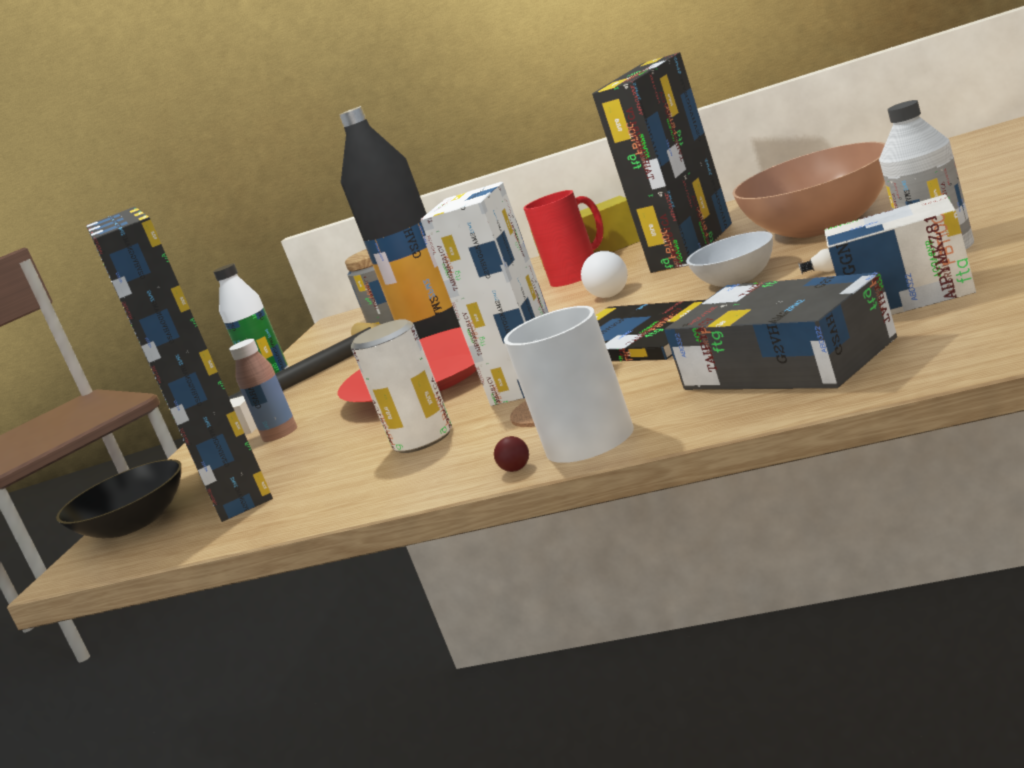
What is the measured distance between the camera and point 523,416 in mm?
1284

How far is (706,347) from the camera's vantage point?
3.826 feet

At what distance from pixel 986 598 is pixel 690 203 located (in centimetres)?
78.1

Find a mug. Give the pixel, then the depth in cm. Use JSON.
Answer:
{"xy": [569, 384], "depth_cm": 111.2}

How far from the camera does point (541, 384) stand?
111.8cm

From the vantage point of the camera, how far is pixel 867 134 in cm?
179.5

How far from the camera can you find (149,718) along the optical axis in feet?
8.267

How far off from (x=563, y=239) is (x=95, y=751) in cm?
144.1

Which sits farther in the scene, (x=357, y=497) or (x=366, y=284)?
(x=366, y=284)

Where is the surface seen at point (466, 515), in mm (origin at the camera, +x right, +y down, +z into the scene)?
(-40, 115, 1142)

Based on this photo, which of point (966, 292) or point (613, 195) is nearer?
point (966, 292)

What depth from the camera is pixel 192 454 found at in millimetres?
1290

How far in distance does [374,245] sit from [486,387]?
0.364m

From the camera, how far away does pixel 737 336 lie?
3.725 ft

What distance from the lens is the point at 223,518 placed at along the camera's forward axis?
131.1cm

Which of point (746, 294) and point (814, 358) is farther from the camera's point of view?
point (746, 294)

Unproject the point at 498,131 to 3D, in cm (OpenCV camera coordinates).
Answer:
(-4.2, -78.1, 403.9)

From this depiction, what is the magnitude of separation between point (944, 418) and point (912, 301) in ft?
0.696

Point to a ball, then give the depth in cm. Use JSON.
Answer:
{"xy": [511, 453], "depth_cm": 114.6}
